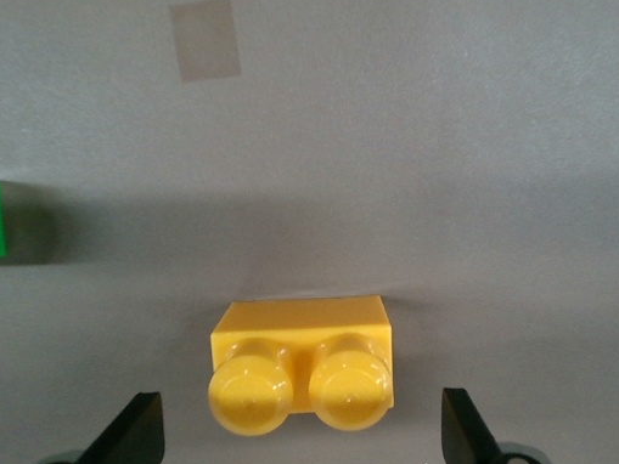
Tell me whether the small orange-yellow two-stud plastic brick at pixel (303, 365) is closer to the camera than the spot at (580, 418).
Yes

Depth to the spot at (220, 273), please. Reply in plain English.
The camera is 196 mm from the spot at (220, 273).

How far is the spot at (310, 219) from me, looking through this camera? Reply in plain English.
Close to 192 mm.

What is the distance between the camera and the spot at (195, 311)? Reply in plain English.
Approximately 199 mm.

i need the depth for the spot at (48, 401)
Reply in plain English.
I'd say 205 mm.

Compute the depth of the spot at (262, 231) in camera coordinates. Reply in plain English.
I'd say 193 mm.

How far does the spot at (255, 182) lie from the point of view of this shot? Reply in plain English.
About 190 mm from the camera.

